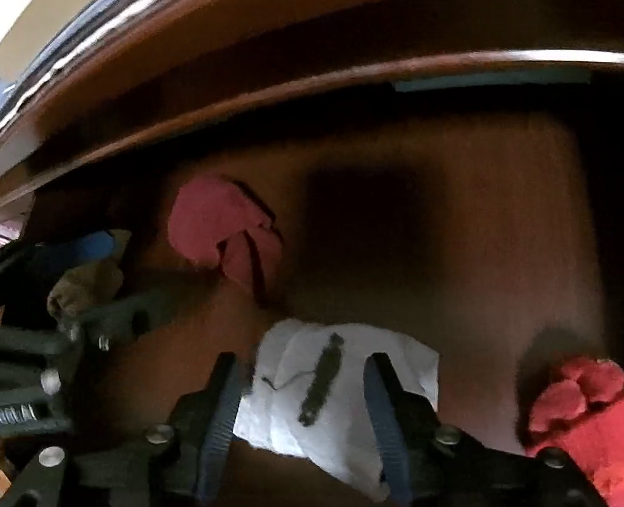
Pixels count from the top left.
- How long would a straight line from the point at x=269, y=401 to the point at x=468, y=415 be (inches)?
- About 3.9 inches.
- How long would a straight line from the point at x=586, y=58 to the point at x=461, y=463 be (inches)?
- About 4.3 inches.
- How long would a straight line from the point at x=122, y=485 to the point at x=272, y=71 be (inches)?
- About 4.6 inches.
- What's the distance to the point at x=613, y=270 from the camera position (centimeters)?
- About 14.3 centimeters.
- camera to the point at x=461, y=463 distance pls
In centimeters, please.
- About 6.8 centimeters.
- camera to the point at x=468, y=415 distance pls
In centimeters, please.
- About 15.8 centimeters.
